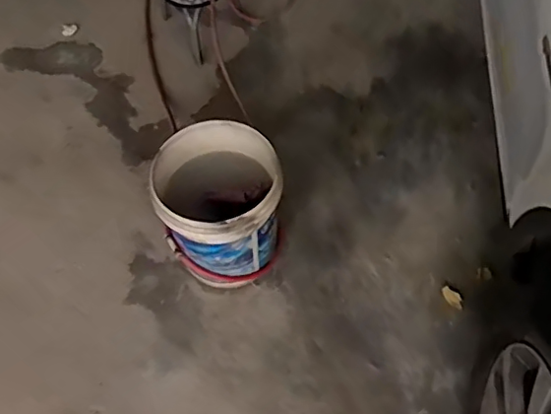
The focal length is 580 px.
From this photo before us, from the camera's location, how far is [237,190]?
1413 millimetres

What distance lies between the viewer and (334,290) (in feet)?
5.105

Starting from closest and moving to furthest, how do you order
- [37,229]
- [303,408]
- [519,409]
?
[519,409], [303,408], [37,229]

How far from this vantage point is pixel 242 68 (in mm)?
2007

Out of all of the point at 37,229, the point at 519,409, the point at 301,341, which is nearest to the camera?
the point at 519,409

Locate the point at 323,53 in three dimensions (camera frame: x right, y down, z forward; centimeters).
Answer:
(17.2, -55.3, 209.7)

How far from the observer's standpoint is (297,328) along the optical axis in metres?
1.513

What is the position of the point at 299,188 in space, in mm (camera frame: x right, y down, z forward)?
(70, -53, 1674)

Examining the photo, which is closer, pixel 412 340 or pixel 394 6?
pixel 412 340

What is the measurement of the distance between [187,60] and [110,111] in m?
0.307

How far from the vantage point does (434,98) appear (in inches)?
76.59

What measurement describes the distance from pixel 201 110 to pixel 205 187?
1.922 feet

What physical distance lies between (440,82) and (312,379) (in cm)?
111.6

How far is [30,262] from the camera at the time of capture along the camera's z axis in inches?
63.03

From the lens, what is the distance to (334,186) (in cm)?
170.4

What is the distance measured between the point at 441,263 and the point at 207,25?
3.565ft

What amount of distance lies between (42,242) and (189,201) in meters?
0.495

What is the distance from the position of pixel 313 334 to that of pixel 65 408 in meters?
0.631

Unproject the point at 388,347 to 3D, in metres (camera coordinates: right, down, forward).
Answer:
(0.292, 0.363, 1.502)

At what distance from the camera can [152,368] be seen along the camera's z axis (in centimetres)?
143.2

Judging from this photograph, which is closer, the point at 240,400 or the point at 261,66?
the point at 240,400

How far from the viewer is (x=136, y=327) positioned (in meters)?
1.496

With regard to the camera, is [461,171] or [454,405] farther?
[461,171]
